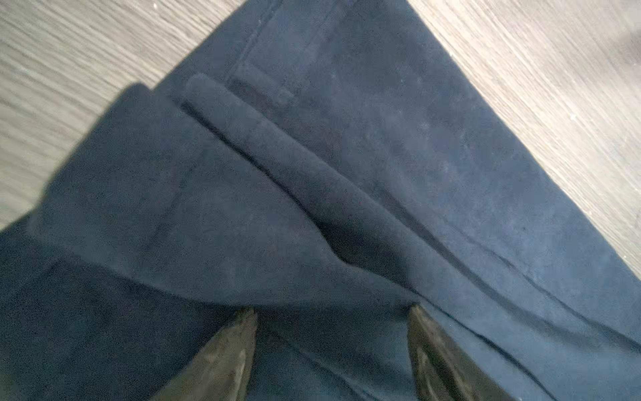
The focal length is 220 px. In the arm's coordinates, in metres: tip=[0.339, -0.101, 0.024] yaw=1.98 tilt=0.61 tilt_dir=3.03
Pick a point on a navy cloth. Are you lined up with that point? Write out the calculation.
Navy cloth: pixel (314, 182)
Where the gripper would land if it went straight down: (317, 317)
Error right in the image ~ -0.003 m
Error up in the image ~ 0.056 m
Image right, in the arm's axes = (cos(yaw), sin(yaw)) = (cos(1.98), sin(1.98)) = (-0.398, 0.917)
Image up, in the arm's axes = (-sin(yaw), cos(yaw)) = (-0.917, -0.398)
Move = error right * image right + error up * image up = -0.003 * (-0.398, 0.917) + 0.056 * (-0.917, -0.398) = (-0.050, -0.025) m
Target = tip + move = (0.339, -0.101) + (-0.050, -0.025) = (0.289, -0.126) m
Length of the move = sqrt((-0.050)**2 + (-0.025)**2) = 0.056 m
Lined up (within 0.02 m)? 0.056 >= 0.02, so no
